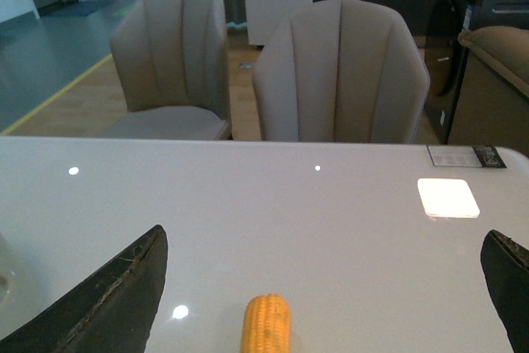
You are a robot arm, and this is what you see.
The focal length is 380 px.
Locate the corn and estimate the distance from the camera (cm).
x=264, y=337, 37.7cm
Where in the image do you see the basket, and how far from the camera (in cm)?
not found
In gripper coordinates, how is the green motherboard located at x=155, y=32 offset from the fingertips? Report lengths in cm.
green motherboard not found
